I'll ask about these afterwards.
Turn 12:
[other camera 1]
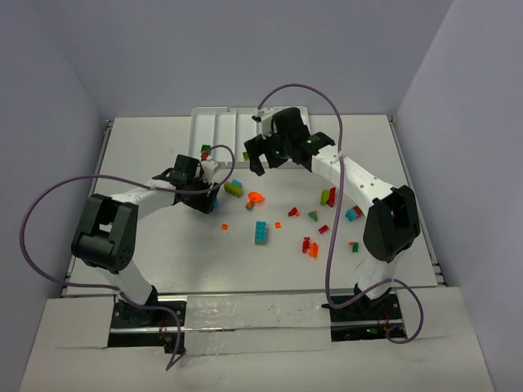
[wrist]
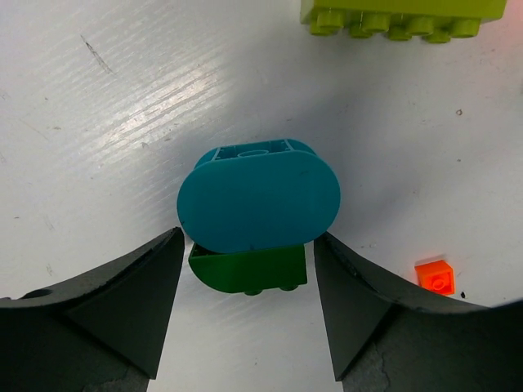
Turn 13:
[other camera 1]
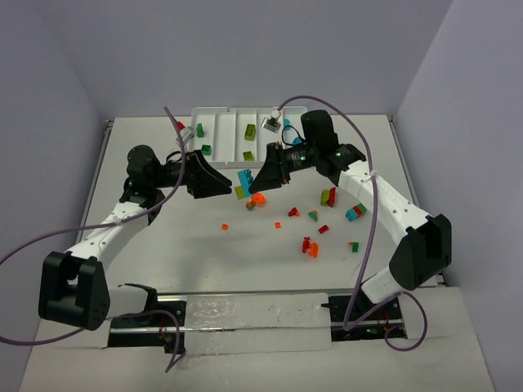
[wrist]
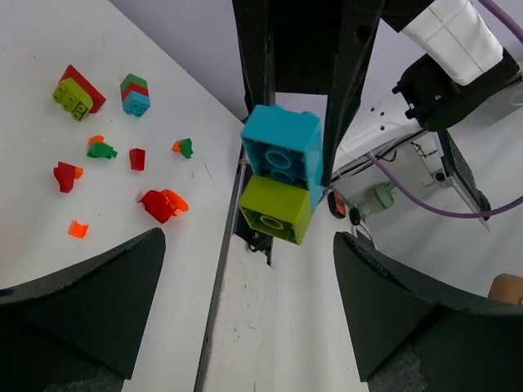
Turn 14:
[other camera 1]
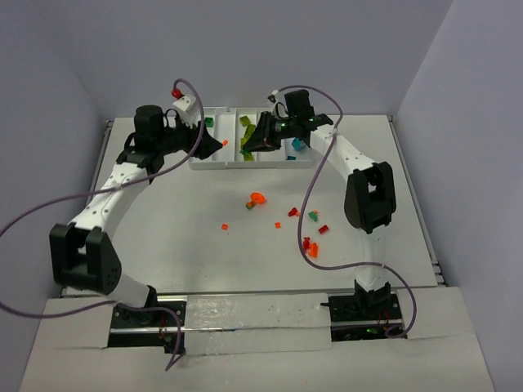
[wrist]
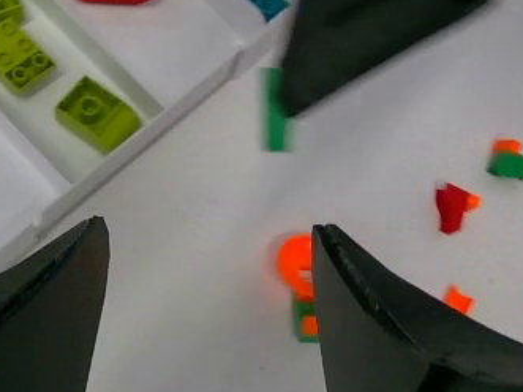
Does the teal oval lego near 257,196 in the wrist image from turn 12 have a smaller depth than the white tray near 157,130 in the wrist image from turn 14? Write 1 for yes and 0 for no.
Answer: 1
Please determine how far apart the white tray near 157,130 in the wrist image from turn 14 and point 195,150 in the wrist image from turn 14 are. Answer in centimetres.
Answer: 3.4 centimeters
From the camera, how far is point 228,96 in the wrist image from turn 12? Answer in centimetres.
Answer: 14.0 centimeters
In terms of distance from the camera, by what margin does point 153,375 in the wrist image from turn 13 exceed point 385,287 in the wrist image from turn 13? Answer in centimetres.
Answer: 27.4 centimeters
